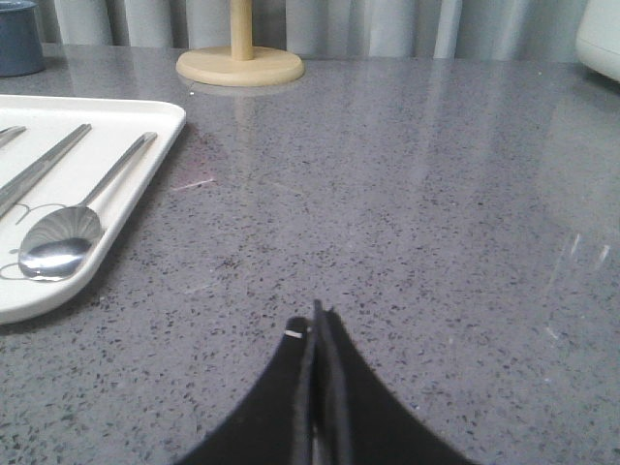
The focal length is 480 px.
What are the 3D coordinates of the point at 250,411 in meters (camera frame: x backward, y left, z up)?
(-0.075, 0.009, -0.030)

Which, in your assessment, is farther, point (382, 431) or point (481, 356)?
point (481, 356)

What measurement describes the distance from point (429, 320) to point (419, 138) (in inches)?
9.02

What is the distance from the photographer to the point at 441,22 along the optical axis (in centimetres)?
65.3

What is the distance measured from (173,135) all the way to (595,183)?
306 millimetres

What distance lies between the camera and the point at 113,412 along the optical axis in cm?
17.0

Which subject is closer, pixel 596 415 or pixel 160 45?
pixel 596 415

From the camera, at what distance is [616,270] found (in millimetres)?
253

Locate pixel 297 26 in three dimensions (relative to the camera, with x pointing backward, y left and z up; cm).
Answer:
(-65.3, 1.3, 26.5)

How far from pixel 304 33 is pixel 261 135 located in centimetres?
31.8

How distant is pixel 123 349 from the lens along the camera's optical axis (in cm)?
19.4

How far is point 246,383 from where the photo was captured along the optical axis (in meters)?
0.18

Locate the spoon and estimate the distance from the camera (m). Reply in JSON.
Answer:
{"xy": [68, 231], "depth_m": 0.246}

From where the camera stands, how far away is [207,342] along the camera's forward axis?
0.651ft

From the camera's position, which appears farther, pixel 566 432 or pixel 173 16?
pixel 173 16

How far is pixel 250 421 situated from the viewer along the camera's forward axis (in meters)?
0.07

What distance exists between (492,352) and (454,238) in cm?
8.6

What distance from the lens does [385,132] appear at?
41.7 cm
